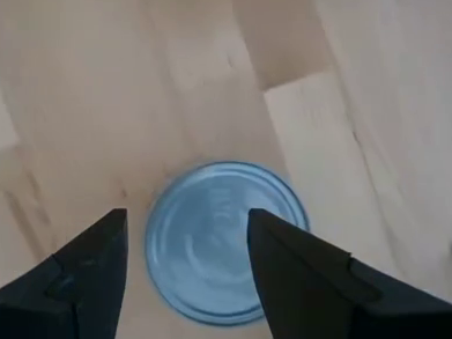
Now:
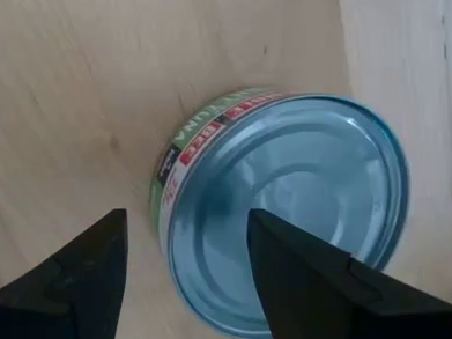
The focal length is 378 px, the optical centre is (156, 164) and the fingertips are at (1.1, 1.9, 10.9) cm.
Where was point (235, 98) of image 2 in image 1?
[195, 165]
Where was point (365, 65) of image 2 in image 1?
[293, 146]
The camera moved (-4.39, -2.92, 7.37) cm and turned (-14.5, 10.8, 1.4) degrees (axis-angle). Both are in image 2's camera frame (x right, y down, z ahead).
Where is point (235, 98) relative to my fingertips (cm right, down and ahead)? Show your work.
Match in image 1: (195, 165)
Lens distortion: small
Corrected for the turn = (195, 165) rotated by (14.5, -10.8, -1.4) degrees = (122, 67)
Disparity in x = 122 - 235 = -113 px
Pixels from centre = 122 - 156 = -34 px
Depth = (focal length * move right - pixels from centre * move ahead) / disparity = (378 * (-4.39) - (-34) * 7.37) / (-113) = (-1659.42 - (-250.58)) / (-113) = -1408.84 / (-113) = 12.5 cm
Right of the camera = (x - centre x) * depth / focal length = (235 - 156) * 12.5 / 378 = 2.6 cm
Down from the camera = (y - centre y) * depth / focal length = (98 - 164) * 12.5 / 378 = -2.2 cm
Offset = (right, down, depth) - fingertips = (2.6, -2.2, 12.5) - (1.1, 1.9, 10.9) = (1.5, -4.1, 1.6) cm
Would the fingertips close on that exact spot? no
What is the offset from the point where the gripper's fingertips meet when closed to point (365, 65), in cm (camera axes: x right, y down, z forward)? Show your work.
Match in image 1: (293, 146)
Lens distortion: small
Corrected for the turn = (293, 146) rotated by (14.5, -10.8, -1.4) degrees = (219, 47)
Disparity in x = 219 - 365 = -146 px
Pixels from centre = 219 - 156 = 63 px
Depth = (focal length * move right - pixels from centre * move ahead) / disparity = (378 * (-4.39) - 63 * 7.37) / (-146) = (-1659.42 - 464.31) / (-146) = -2123.73 / (-146) = 14.5 cm
Right of the camera = (x - centre x) * depth / focal length = (365 - 156) * 14.5 / 378 = 8.0 cm
Down from the camera = (y - centre y) * depth / focal length = (65 - 164) * 14.5 / 378 = -3.8 cm
Offset = (right, down, depth) - fingertips = (8.0, -3.8, 14.5) - (1.1, 1.9, 10.9) = (6.9, -5.7, 3.6) cm
Would the fingertips close on that exact spot? no
